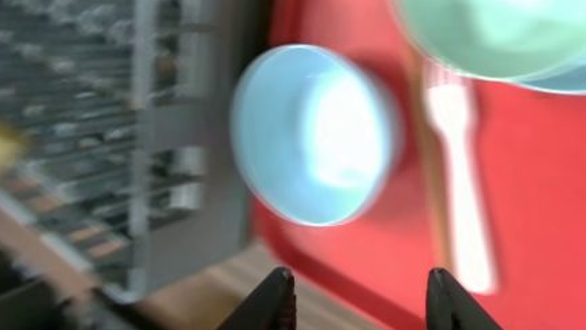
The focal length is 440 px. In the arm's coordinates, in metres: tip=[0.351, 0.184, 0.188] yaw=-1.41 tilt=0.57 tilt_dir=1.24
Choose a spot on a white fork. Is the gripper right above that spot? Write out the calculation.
White fork: pixel (450, 100)
Where the gripper would land: (521, 137)
Error right in the image ≈ -0.041 m
Error up in the image ≈ 0.020 m
Image right, in the arm's axes = (cos(yaw), sin(yaw)) = (cos(-1.41), sin(-1.41)) = (0.160, -0.987)
Image up, in the arm's axes = (-sin(yaw), cos(yaw)) = (0.987, 0.160)
Move = error right × image right + error up × image up = -0.041 × (0.160, -0.987) + 0.020 × (0.987, 0.160) = (0.013, 0.044) m
New position = tip + move = (0.351, 0.184) + (0.013, 0.044) = (0.364, 0.228) m
Length of the move = √(0.013² + 0.044²) = 0.046 m
Lined up (within 0.02 m)? 0.046 ≥ 0.02, so no
